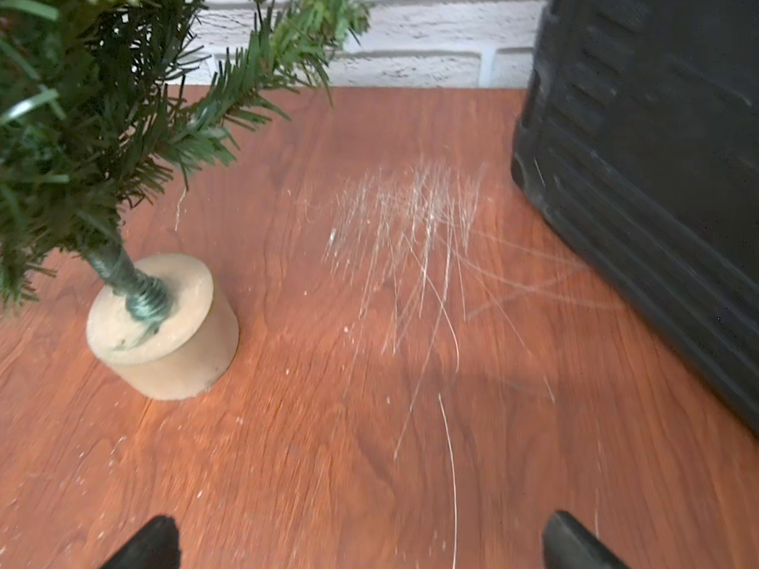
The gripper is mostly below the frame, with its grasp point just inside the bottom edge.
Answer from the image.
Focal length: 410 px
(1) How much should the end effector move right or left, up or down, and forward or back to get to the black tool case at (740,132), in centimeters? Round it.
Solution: Right by 15 centimeters / up by 7 centimeters / forward by 11 centimeters.
